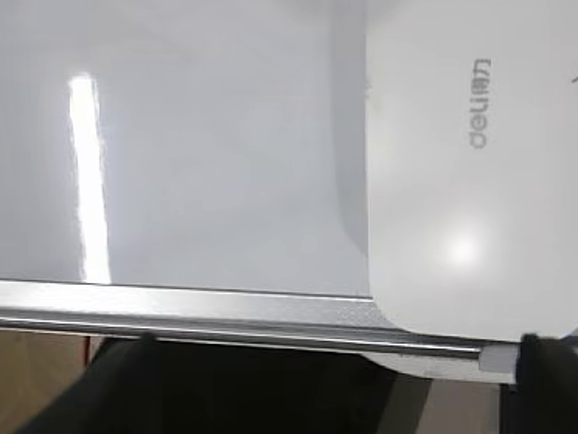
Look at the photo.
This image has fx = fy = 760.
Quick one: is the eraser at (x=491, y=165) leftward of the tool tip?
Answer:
no
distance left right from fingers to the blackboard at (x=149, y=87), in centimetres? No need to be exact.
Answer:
left by 6 centimetres
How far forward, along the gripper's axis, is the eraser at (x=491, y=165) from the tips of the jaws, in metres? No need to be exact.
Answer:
0.09 metres
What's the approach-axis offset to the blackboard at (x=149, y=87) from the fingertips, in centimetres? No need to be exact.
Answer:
15 centimetres
